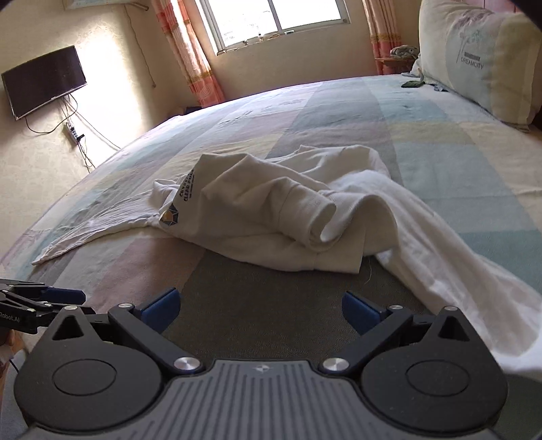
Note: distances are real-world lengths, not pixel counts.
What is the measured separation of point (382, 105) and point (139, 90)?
2.468 meters

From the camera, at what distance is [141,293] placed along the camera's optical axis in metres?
0.281

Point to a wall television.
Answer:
(44,81)

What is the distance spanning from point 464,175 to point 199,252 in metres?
0.387

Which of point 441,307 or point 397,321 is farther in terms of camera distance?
point 441,307

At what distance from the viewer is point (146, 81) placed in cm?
214.1

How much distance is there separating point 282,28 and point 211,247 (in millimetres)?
2616

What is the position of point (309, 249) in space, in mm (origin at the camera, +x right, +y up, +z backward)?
(43, -15, -230)

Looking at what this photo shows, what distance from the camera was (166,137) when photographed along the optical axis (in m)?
1.048

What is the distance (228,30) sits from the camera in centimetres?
204.6

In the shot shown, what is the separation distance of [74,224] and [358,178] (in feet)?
2.411

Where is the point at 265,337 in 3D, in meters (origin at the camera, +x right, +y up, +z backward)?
(0.002, -0.087, -0.197)

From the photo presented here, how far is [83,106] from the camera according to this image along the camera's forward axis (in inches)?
60.56

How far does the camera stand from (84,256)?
16.21 inches

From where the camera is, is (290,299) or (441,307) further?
(290,299)

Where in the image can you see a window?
(278,20)

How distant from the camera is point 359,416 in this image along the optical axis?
0.038 meters

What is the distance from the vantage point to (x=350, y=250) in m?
0.219

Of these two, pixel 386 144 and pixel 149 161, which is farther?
pixel 149 161
